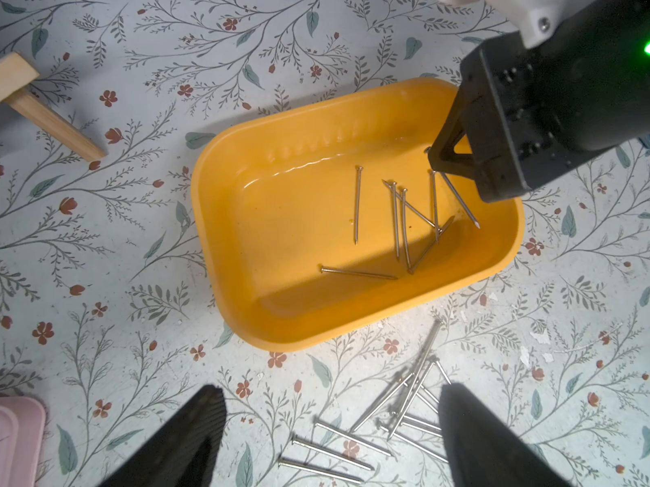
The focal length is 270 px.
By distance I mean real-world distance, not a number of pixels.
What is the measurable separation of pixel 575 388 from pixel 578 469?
0.208 feet

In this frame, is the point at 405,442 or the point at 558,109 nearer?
the point at 558,109

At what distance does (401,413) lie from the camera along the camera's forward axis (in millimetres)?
237

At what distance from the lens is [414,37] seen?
316mm

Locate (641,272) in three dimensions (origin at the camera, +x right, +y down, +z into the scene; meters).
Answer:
(0.328, 0.028, 0.278)

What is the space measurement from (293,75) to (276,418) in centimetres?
31.7

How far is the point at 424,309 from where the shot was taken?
0.258m

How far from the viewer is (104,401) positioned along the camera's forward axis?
0.227 meters

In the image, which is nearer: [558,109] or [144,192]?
[558,109]

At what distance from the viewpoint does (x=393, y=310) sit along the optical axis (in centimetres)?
19.2

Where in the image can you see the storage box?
(222, 252)

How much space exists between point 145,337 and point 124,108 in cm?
21.1

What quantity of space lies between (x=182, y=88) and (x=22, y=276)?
0.216 m

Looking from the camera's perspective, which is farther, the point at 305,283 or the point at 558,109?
the point at 305,283

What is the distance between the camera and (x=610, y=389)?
0.255m

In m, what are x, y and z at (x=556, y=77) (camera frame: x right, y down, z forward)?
(0.095, -0.064, 0.110)

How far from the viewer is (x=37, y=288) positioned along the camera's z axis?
24.0 centimetres

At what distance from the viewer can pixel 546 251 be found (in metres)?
0.276
